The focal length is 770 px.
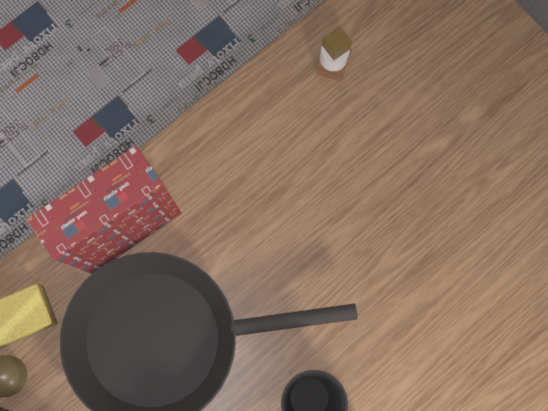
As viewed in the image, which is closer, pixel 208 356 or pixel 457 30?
pixel 208 356

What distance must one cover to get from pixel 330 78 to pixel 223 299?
1.215ft

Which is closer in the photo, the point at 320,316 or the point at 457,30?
the point at 320,316

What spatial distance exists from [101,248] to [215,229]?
18.5 cm

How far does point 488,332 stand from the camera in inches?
43.32

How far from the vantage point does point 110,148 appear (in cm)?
183.7

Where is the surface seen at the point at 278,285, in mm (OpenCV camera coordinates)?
(7, 115, 1107)

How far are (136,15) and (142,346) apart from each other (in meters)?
1.060

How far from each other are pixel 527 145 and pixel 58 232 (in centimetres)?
68.9

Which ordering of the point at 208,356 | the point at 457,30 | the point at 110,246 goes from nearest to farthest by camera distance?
the point at 110,246, the point at 208,356, the point at 457,30

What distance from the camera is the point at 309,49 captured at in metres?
1.169

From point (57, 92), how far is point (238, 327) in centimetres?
103.6

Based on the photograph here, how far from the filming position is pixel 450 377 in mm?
1089

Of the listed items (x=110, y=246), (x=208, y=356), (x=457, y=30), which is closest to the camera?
(x=110, y=246)

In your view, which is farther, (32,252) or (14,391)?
(32,252)

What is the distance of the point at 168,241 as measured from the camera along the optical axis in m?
1.116

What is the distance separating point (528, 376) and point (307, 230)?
1.230 feet

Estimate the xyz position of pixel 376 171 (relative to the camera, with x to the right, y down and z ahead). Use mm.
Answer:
(151, -50, 1138)

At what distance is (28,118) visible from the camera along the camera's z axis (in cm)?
184.7

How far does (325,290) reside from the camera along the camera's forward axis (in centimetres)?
110.7

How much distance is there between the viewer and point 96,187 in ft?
2.979

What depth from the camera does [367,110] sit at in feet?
3.786

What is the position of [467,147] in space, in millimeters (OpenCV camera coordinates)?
(289, -86, 1147)
